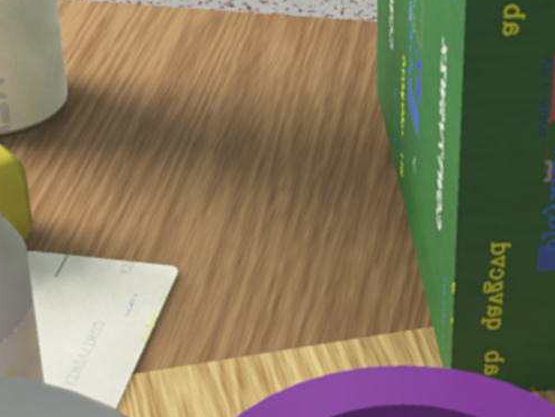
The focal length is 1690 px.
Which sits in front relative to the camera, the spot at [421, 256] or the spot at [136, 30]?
The spot at [421, 256]

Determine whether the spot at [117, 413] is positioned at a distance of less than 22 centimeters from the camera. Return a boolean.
False

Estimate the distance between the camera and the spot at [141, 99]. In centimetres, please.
About 66 centimeters

